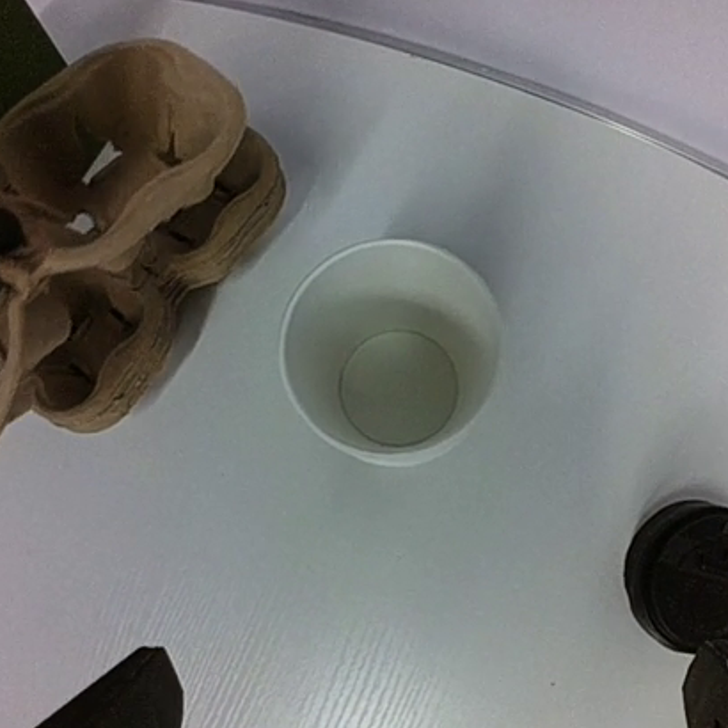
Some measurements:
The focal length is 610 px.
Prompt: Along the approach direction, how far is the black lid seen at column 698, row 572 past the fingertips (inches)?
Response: 6.7 inches.

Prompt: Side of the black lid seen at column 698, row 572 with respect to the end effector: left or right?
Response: Right.

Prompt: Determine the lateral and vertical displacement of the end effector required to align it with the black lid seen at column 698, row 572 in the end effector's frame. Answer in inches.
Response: 6.0 inches right / 6.0 inches down.

